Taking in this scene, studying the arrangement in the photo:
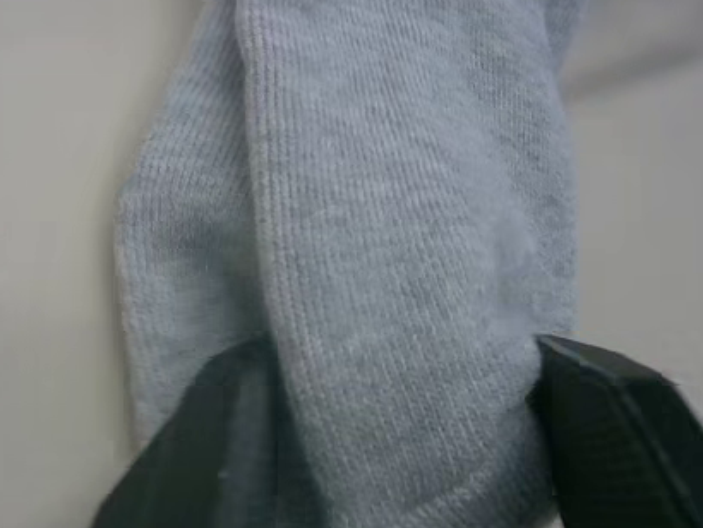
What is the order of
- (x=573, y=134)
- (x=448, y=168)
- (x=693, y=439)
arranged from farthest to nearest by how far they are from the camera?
(x=573, y=134), (x=448, y=168), (x=693, y=439)

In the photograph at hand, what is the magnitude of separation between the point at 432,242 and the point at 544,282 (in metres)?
0.039

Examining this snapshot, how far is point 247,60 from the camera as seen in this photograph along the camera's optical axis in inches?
3.96

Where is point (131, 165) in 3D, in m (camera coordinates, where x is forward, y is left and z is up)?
(0.094, 0.031, 0.014)

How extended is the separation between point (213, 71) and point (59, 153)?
0.026 m

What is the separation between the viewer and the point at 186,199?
0.097 metres

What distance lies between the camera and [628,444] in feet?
0.229

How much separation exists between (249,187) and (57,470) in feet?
0.151

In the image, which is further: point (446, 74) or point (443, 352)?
point (446, 74)

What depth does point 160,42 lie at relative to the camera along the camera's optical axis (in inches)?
3.92

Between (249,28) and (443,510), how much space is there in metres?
0.074

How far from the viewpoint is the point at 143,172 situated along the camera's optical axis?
3.60 inches

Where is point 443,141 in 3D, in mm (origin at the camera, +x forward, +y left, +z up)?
(108, -14, 19)

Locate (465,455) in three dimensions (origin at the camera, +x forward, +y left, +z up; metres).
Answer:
(0.084, -0.014, -0.024)

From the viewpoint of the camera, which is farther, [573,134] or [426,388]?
[573,134]

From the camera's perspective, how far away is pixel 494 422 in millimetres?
86

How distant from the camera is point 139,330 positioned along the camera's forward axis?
0.087 metres

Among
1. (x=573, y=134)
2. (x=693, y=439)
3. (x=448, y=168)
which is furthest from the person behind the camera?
(x=573, y=134)

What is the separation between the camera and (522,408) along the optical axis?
0.088 meters

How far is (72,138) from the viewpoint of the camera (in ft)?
0.301

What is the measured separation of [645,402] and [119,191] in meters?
0.071

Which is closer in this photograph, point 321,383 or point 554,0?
point 321,383
